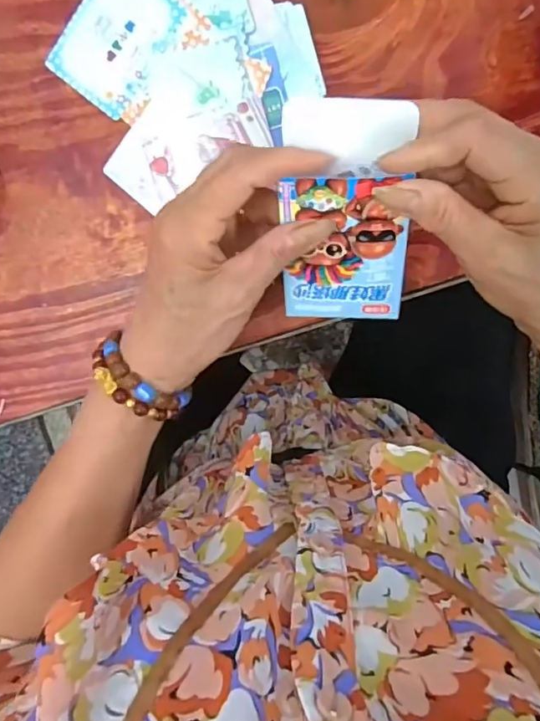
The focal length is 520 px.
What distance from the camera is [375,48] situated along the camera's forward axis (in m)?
0.35

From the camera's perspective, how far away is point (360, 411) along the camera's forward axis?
0.43m

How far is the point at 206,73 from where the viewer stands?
1.124 ft

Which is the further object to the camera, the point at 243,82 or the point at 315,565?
the point at 243,82

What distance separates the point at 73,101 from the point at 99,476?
10.17 inches

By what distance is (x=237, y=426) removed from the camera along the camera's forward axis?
43.0cm

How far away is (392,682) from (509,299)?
0.17 meters

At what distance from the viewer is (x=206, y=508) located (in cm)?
29.5

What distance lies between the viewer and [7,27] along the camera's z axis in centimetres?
35.5

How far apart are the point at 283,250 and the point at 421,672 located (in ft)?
0.61

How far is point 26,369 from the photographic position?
39.9 centimetres

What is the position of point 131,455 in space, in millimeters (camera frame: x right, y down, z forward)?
(-74, 51, 288)

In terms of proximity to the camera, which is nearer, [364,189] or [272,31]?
[364,189]

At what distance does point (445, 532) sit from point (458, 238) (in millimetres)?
132

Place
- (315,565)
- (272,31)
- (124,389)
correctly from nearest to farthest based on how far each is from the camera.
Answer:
(315,565), (124,389), (272,31)

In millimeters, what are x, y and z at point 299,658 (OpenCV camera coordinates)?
(11, 109, 197)

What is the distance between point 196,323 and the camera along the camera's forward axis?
254 mm

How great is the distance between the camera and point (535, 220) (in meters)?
0.22

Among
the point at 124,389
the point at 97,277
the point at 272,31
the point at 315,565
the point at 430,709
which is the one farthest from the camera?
the point at 97,277

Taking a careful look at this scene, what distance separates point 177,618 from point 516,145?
0.782 feet

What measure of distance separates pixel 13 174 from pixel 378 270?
272 mm

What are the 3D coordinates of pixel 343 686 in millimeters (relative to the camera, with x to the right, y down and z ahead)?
(27, 117, 193)

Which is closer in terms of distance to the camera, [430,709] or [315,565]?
[430,709]
